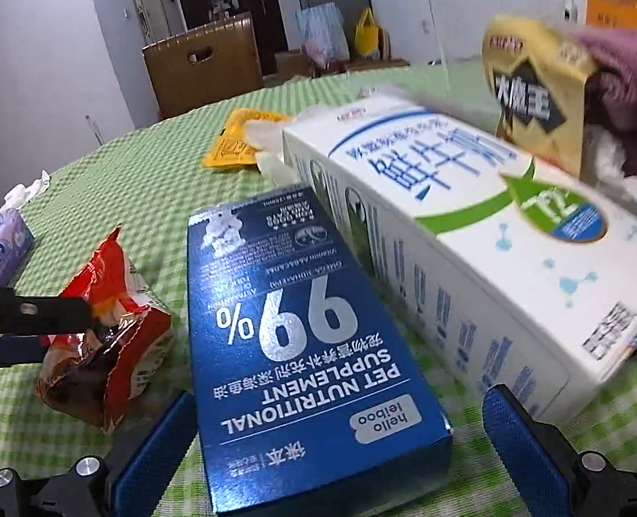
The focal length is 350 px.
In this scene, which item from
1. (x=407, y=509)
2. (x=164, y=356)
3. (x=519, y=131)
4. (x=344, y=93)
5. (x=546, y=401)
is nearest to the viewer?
(x=546, y=401)

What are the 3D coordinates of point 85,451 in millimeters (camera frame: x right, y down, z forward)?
(-127, 98, 136)

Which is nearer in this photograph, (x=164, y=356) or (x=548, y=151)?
(x=548, y=151)

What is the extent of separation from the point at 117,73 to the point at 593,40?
9.365 ft

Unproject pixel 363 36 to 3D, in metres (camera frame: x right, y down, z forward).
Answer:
(0.305, -1.692, 2.279)

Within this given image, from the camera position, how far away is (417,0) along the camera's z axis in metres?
1.422

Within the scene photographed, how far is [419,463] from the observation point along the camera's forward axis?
7.4 centimetres

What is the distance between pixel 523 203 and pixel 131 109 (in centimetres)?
286.3

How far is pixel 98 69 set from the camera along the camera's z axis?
6.361 feet

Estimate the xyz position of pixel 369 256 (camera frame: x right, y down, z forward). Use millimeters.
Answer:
(23, -1, 160)

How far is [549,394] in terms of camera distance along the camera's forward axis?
0.251 feet

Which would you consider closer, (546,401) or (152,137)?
(546,401)

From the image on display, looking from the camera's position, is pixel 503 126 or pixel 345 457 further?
pixel 503 126

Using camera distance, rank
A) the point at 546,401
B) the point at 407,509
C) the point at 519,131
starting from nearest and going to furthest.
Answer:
the point at 546,401 → the point at 407,509 → the point at 519,131

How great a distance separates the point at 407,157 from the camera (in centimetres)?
13.8

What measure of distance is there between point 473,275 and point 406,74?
52.5cm

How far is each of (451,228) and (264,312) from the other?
0.063 metres

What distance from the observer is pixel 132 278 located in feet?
0.683

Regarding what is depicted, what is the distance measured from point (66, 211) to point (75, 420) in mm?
341

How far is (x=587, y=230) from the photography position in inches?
3.47

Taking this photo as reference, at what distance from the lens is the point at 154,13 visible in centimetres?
272.3

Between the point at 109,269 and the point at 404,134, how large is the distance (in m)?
0.188

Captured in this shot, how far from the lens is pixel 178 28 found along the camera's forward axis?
3.286 meters
